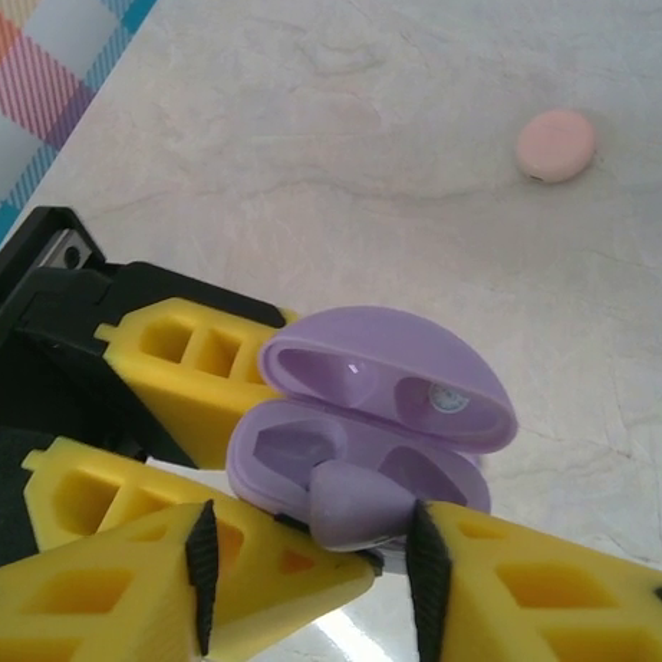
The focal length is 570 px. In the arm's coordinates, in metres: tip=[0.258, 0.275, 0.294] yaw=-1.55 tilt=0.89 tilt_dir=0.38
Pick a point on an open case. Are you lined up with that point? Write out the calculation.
Open case: at (388, 395)
Going straight down, the gripper lands at: (313, 532)
Gap right in the picture ~ 0.012 m
Gap up in the picture ~ 0.024 m
Picture right, in the arm's axes = (cos(yaw), sin(yaw)) = (cos(-1.55), sin(-1.55)) = (0.021, -1.000)
Picture up, in the arm's axes = (-sin(yaw), cos(yaw)) = (1.000, 0.021)
Move = gap right * picture right + gap up * picture up = 0.012 * (0.021, -1.000) + 0.024 * (1.000, 0.021) = (0.024, -0.011) m
Goal = tip + move = (0.258, 0.275) + (0.024, -0.011) = (0.282, 0.264) m
Length of the move = sqrt(0.024**2 + (-0.011)**2) = 0.026 m
Lined up (within 0.02 m)? 0.026 >= 0.02, so no
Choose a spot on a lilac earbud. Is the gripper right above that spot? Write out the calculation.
Lilac earbud: at (355, 503)
Going straight down, the gripper lands at: (313, 532)
Gap right in the picture ~ 0.008 m
Gap up in the picture ~ 0.005 m
Picture right, in the arm's axes = (cos(yaw), sin(yaw)) = (cos(-1.55), sin(-1.55)) = (0.021, -1.000)
Picture up, in the arm's axes = (-sin(yaw), cos(yaw)) = (1.000, 0.021)
Move = gap right * picture right + gap up * picture up = 0.008 * (0.021, -1.000) + 0.005 * (1.000, 0.021) = (0.005, -0.008) m
Goal = tip + move = (0.258, 0.275) + (0.005, -0.008) = (0.263, 0.267) m
Length of the move = sqrt(0.005**2 + (-0.008)**2) = 0.009 m
Lined up (within 0.02 m)? 0.009 < 0.02, so yes
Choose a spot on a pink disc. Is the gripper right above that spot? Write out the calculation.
Pink disc: at (556, 145)
Going straight down, the gripper lands at: (313, 532)
Gap right in the picture ~ 0.068 m
Gap up in the picture ~ 0.236 m
Picture right, in the arm's axes = (cos(yaw), sin(yaw)) = (cos(-1.55), sin(-1.55)) = (0.021, -1.000)
Picture up, in the arm's axes = (-sin(yaw), cos(yaw)) = (1.000, 0.021)
Move = gap right * picture right + gap up * picture up = 0.068 * (0.021, -1.000) + 0.236 * (1.000, 0.021) = (0.237, -0.063) m
Goal = tip + move = (0.258, 0.275) + (0.237, -0.063) = (0.495, 0.212) m
Length of the move = sqrt(0.237**2 + (-0.063)**2) = 0.245 m
Lined up (within 0.02 m)? 0.245 >= 0.02, so no
